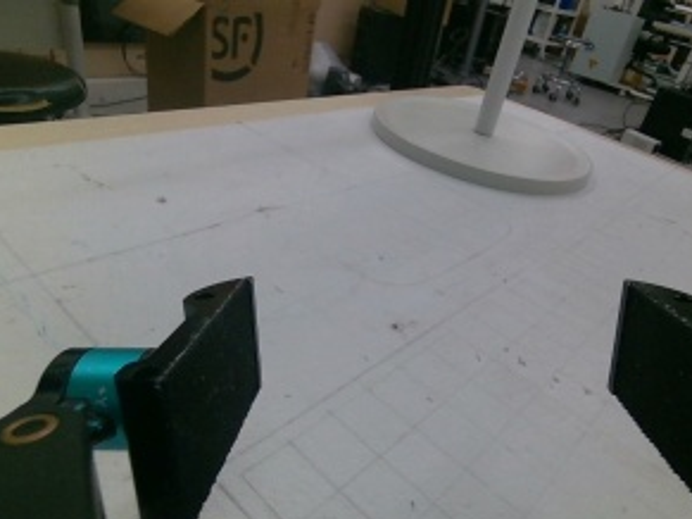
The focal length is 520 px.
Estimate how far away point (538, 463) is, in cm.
18.6
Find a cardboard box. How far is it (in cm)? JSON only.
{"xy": [229, 46], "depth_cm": 165.0}
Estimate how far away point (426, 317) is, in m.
0.248
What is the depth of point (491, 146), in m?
0.468
